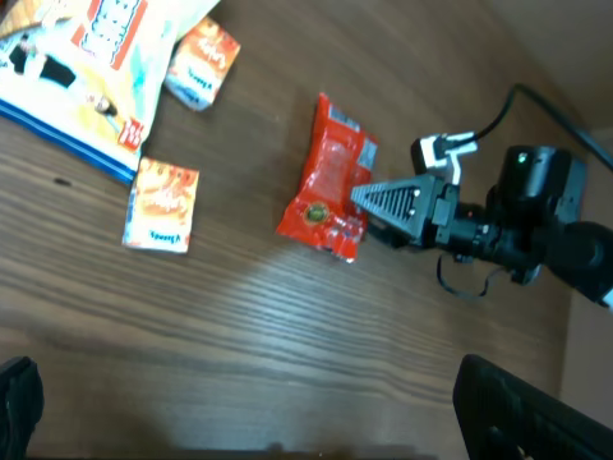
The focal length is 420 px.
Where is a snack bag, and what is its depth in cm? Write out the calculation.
Location: (322, 221)
Edge pixels: (315, 245), (355, 122)
Span in the image = √((355 - 315)² + (245 - 122)²) = 129 px
True span ≈ 14.4 cm
Distance from the camera = focal length · true span / span in the image = 420 · 14.4 / 129 = 46.9 cm
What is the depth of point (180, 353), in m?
0.388
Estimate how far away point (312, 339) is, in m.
0.475
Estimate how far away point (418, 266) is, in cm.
58.1
